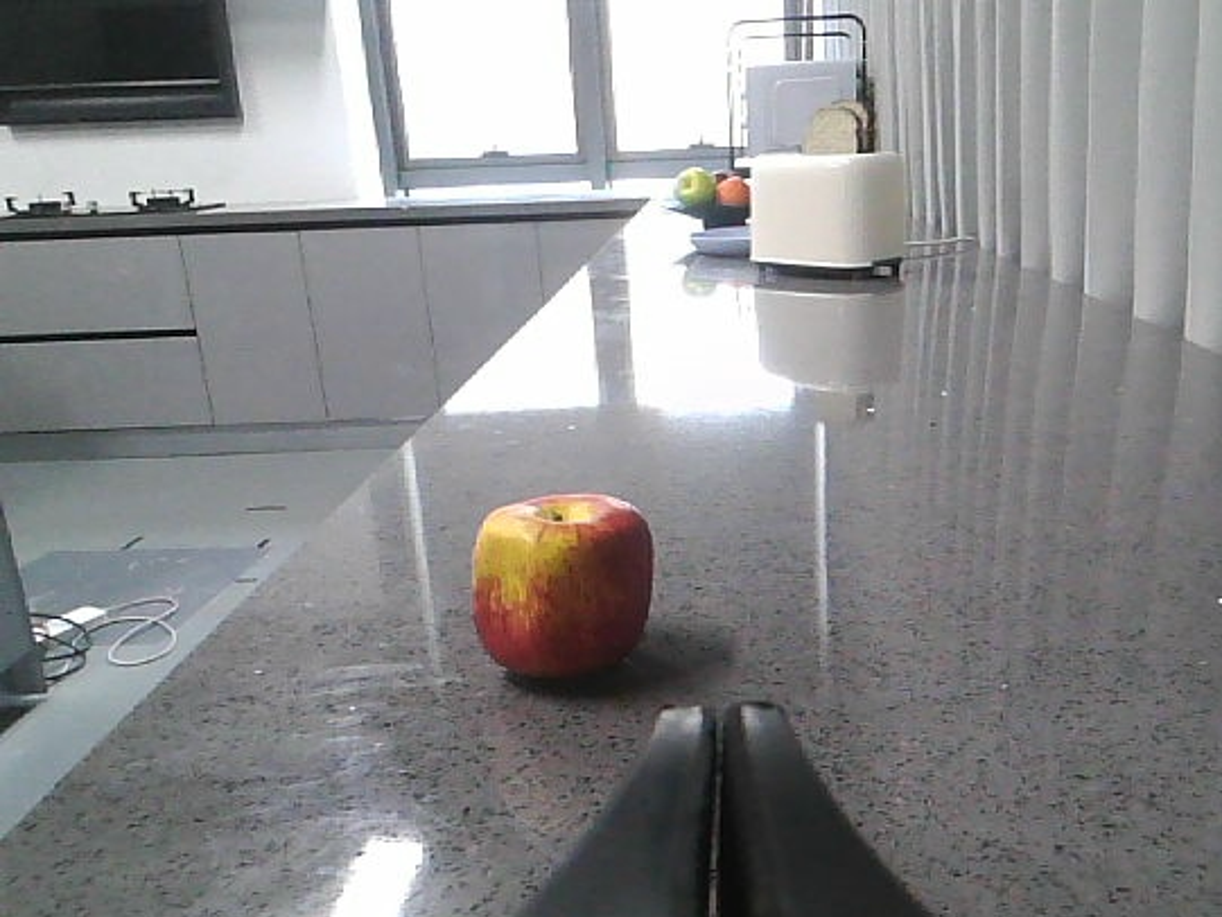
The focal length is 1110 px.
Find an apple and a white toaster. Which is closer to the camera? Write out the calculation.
Apple: pixel (561, 586), depth ≈ 41.9 cm
White toaster: pixel (830, 211), depth ≈ 163.9 cm
Comparison: 41.9 < 163.9
Closer to the camera: apple
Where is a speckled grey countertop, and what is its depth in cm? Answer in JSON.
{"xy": [1085, 676], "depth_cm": 42.7}
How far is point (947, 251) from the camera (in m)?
1.896
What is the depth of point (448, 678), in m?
0.436
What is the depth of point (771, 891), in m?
0.084
